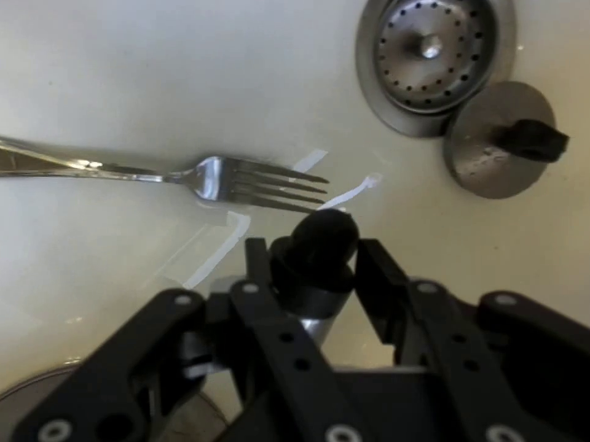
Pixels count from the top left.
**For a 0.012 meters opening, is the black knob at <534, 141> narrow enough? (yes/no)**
no

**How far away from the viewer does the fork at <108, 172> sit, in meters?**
0.244 meters

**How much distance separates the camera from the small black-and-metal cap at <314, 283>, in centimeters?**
16.0 centimeters

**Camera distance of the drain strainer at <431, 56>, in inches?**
11.0 inches

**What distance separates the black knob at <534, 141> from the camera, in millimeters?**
256 millimeters

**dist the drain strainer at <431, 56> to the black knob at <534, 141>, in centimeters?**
7.8 centimeters

